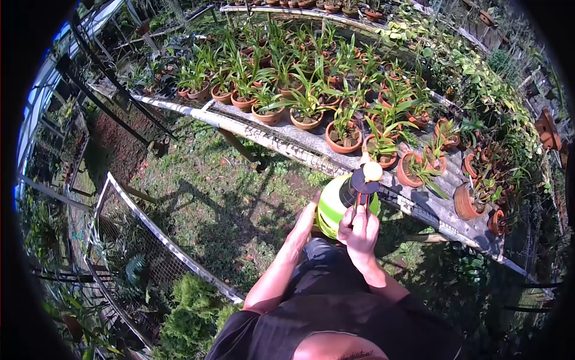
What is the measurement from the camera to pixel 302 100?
2.107 feet

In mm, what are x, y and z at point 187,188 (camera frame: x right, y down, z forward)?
(-1019, 35, 1486)

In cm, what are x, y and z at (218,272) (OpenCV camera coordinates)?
(-63.9, 70.7, 125.4)

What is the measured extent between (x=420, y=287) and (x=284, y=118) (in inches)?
65.92

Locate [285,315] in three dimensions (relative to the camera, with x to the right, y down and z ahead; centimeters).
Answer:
(-2.1, 22.1, 25.3)

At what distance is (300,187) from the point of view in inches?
59.73

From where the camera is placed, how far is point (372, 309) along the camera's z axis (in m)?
0.240

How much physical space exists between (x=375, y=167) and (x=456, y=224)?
2.594 feet

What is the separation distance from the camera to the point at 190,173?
1509 millimetres

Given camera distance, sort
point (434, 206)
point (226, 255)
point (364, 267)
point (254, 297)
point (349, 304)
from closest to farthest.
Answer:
1. point (349, 304)
2. point (364, 267)
3. point (254, 297)
4. point (434, 206)
5. point (226, 255)

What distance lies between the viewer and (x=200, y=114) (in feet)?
2.838

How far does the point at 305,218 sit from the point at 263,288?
0.208 m

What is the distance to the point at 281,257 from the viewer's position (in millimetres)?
424

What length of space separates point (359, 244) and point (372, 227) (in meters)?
0.036

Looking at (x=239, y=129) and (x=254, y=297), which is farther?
(x=239, y=129)

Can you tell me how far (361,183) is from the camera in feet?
0.999

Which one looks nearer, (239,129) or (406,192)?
(406,192)

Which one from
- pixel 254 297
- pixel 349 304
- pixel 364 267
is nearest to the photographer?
pixel 349 304

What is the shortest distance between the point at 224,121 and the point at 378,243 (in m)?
1.383

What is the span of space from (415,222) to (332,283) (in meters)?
1.339

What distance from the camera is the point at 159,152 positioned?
1.510m

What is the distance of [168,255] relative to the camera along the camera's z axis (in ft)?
2.576
